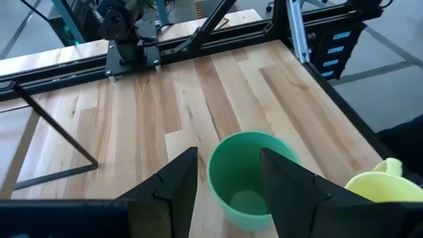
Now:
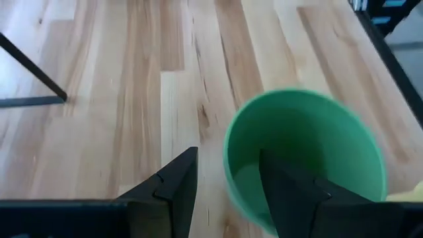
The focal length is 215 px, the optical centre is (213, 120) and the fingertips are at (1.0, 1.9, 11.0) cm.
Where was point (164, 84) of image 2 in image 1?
[169, 142]
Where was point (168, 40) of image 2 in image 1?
[167, 110]
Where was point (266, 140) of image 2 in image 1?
[243, 170]
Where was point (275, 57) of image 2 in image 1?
[248, 108]
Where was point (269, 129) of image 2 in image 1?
[242, 160]
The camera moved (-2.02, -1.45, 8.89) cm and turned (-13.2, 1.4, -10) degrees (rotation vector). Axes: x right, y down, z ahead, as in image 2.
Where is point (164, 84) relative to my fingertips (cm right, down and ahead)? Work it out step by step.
Match in image 1: (169, 142)
Lens distortion: small
With the camera's turn undone = (169, 142) rotated by (13.2, -1.4, 10) degrees = (164, 84)
Shift in x = 164 - 164 = 0 px, too small to triangulate
Estimated depth ≈ 27.8 cm
Right of the camera = (x - centre x) · depth / focal length = (164 - 213) · 27.8 / 215 = -6.3 cm
Down from the camera = (y - centre y) · depth / focal length = (84 - 120) · 27.8 / 215 = -4.7 cm
From the fingertips = (right, down, depth) - fingertips = (-6.3, -4.7, 27.8) - (1.0, 1.9, 11.0) = (-7.3, -6.6, 16.8) cm
Between the fingers? no
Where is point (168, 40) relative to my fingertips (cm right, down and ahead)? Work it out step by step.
Match in image 1: (167, 110)
Lens distortion: small
With the camera's turn undone = (167, 110) rotated by (13.2, -1.4, 10) degrees = (166, 50)
Shift in y = 50 - 40 = 10 px
Pixels from centre = 50 - 120 = -70 px
Depth = (focal length · move down - pixels from centre · move ahead) / shift = (215 · (-1.45) - (-70) · 8.89) / 10 = (-311.75 - (-622.3)) / 10 = 310.55 / 10 = 31.1 cm
Right of the camera = (x - centre x) · depth / focal length = (168 - 213) · 31.1 / 215 = -6.5 cm
Down from the camera = (y - centre y) · depth / focal length = (40 - 120) · 31.1 / 215 = -11.6 cm
From the fingertips = (right, down, depth) - fingertips = (-6.5, -11.6, 31.1) - (1.0, 1.9, 11.0) = (-7.5, -13.5, 20.1) cm
Between the fingers? no
